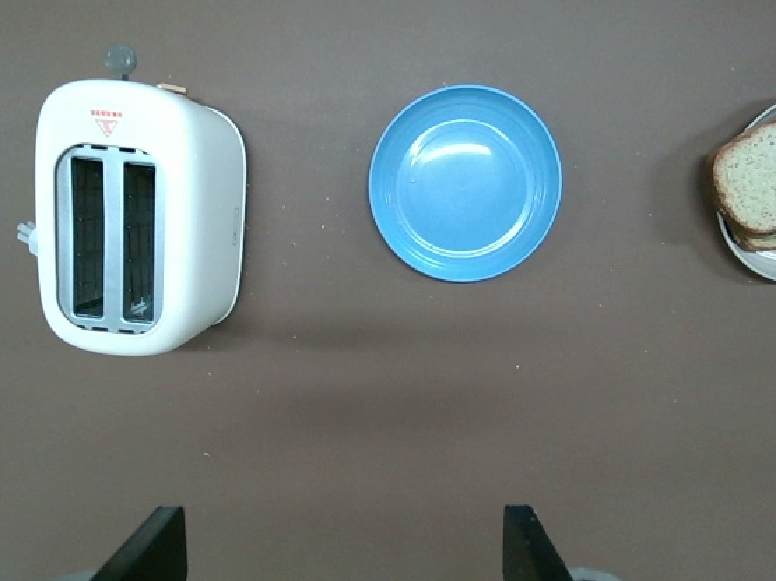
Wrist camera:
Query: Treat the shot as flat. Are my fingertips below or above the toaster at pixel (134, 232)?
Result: Below.
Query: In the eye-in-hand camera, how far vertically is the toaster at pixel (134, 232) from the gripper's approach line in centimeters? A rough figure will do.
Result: 10 cm up.
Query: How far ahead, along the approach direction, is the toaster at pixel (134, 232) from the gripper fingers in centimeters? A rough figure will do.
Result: About 29 cm.
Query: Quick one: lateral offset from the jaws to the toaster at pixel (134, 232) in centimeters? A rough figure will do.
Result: 20 cm to the left.
